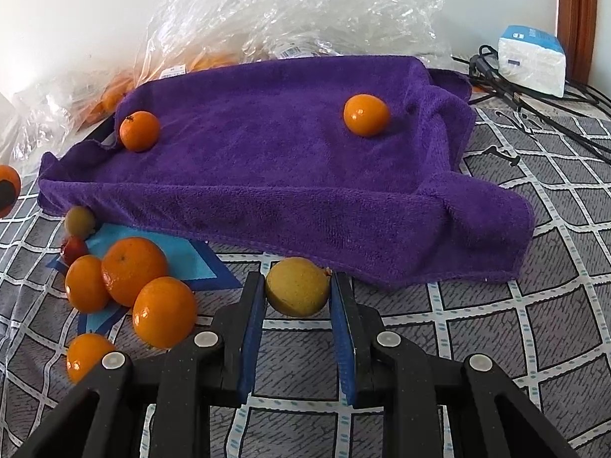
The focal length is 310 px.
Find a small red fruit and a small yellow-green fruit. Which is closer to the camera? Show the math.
Small red fruit: at (73, 249), depth ~ 17.5 cm
Small yellow-green fruit: at (297, 286), depth ~ 10.8 cm
Depths: 10.8 < 17.5
Answer: small yellow-green fruit
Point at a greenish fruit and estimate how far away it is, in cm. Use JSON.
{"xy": [80, 221], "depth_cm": 19.4}
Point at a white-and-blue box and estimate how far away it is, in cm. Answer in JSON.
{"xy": [533, 60], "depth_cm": 24.2}
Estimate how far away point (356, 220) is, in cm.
13.5
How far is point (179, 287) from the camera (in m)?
0.134
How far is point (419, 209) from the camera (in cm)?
12.4
